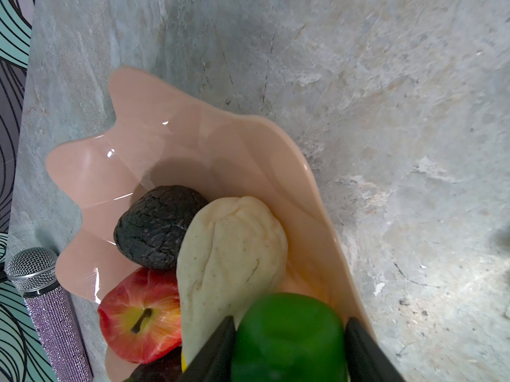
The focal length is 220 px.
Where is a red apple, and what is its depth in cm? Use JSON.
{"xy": [141, 322], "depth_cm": 14.8}
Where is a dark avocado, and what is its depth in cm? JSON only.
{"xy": [155, 230], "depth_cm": 13.7}
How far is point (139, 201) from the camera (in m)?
0.147
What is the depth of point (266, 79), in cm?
15.2
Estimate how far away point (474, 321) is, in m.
0.134
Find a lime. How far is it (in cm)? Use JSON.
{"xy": [284, 355], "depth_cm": 7.4}
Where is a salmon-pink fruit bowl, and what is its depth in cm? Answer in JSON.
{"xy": [182, 142], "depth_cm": 15.1}
